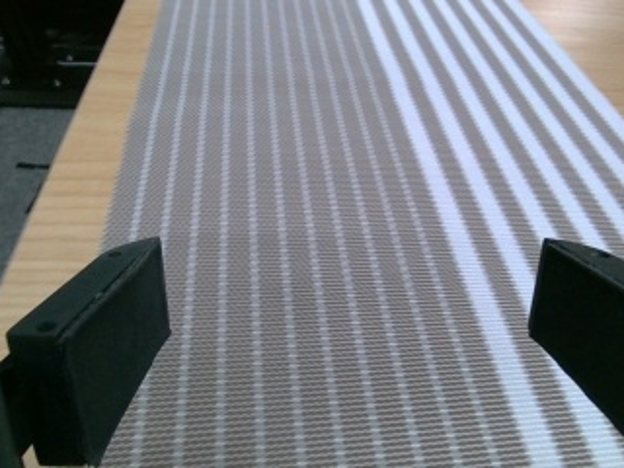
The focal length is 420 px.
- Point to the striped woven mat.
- <357, 195>
